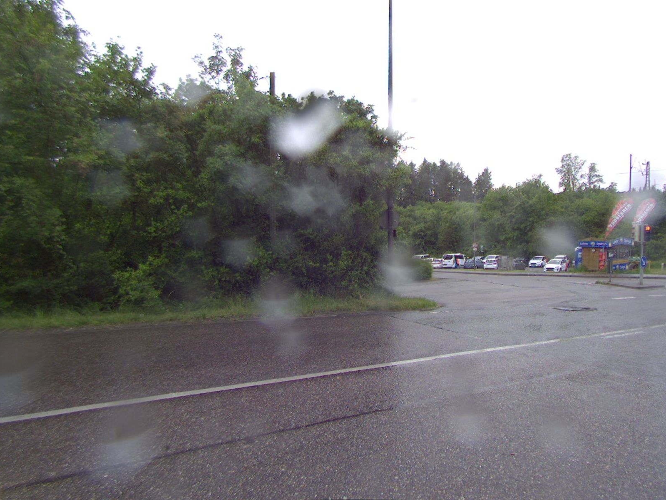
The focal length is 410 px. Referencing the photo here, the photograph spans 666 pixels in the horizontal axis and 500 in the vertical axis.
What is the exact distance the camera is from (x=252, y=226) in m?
11.8

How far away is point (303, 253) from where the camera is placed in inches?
430

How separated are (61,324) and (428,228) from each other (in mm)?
72202

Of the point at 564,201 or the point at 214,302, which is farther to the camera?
the point at 564,201

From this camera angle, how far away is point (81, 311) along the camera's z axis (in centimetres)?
893

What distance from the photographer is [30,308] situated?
28.4ft

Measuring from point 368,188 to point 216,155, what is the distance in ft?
13.0

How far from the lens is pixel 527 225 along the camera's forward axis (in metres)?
61.0

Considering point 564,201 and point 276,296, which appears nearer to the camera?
point 276,296

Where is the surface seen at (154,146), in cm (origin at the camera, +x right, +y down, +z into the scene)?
(-400, -224, 951)

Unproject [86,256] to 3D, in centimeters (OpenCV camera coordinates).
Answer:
(-517, 14, 896)

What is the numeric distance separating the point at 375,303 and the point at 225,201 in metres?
5.14

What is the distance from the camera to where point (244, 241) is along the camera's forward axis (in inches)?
445

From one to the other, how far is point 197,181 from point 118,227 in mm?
2020

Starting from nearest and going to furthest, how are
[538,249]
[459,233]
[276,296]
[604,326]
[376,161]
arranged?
[604,326] < [276,296] < [376,161] < [538,249] < [459,233]

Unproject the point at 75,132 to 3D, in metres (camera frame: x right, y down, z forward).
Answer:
(-5.27, -2.32, 8.78)

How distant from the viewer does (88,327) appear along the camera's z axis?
7614 mm

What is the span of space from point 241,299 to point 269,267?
1.75 metres

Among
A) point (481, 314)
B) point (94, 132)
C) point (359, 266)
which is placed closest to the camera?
point (94, 132)

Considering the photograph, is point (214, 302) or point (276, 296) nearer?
point (214, 302)

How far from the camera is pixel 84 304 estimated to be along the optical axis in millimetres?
9346

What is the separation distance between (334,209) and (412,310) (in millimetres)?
3631

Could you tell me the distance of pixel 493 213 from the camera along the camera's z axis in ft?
220
